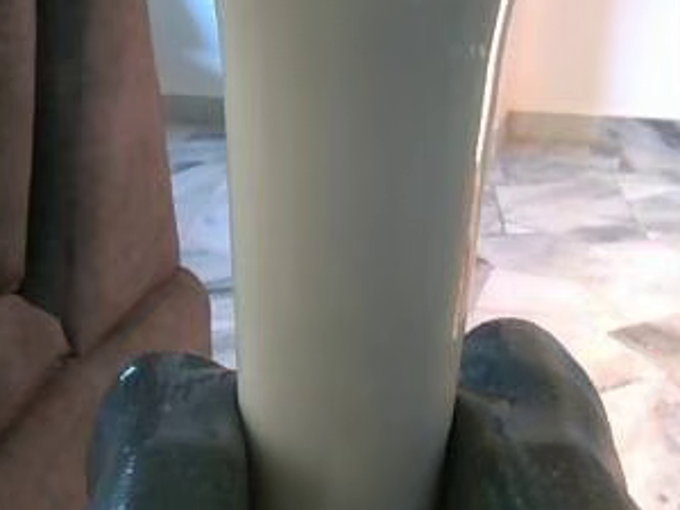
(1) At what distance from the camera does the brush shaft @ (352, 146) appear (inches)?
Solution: roughly 2.7 inches
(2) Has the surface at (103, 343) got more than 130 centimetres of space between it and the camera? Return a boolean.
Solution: false
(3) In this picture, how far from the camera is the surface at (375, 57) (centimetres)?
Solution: roughly 6.5 centimetres
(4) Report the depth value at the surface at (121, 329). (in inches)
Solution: roughly 32.7 inches
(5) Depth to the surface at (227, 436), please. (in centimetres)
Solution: roughly 8.0 centimetres
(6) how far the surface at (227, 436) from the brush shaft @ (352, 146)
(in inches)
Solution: roughly 1.1 inches
